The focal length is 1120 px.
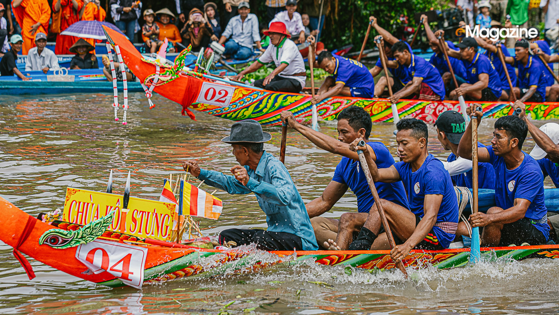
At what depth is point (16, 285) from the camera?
7.70 metres

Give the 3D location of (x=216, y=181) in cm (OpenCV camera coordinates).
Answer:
(-45, 17, 804)

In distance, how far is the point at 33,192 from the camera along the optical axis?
37.9 feet

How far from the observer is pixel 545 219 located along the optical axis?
8.66m

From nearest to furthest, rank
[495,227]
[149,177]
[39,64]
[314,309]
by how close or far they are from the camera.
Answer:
[314,309]
[495,227]
[149,177]
[39,64]

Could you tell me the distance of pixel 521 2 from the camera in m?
29.3

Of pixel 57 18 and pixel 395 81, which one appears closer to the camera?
pixel 395 81

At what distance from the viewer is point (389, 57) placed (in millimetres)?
21984

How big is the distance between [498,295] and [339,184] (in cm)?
187

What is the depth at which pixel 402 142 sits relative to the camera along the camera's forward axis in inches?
313

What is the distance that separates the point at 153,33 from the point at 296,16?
11.5ft

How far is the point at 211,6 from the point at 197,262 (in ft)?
69.3

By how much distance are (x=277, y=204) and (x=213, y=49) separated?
15.5m

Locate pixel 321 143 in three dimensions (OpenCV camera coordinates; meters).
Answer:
(0.32, -0.10, 8.42)

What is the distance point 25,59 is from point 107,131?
896 cm

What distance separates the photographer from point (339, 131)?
8.42 m

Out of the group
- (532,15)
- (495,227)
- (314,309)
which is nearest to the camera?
(314,309)

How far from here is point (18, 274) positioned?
8055 millimetres

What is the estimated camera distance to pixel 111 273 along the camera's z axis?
23.8 feet

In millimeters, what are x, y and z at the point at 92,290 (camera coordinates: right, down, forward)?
(-1260, 895, 7566)

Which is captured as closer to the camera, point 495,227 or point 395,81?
point 495,227

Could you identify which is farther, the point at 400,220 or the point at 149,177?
the point at 149,177

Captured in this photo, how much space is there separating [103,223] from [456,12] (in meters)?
22.0
